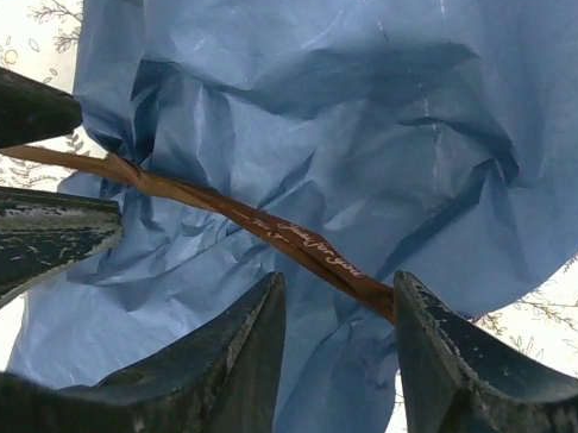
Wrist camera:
[request] in the frame, does the crinkled blue paper at (435, 89) sit left or right of the brown ribbon at (296, 242)?
[reply] right
[request] With respect to the picture, does the brown ribbon at (296, 242) head down or up to reach the crinkled blue paper at (435, 89)?
[reply] up
[request] Moving 2 centimetres along the pointing direction, do the gripper's fingertips undershoot the crinkled blue paper at (435, 89)? Yes or no?
[reply] yes
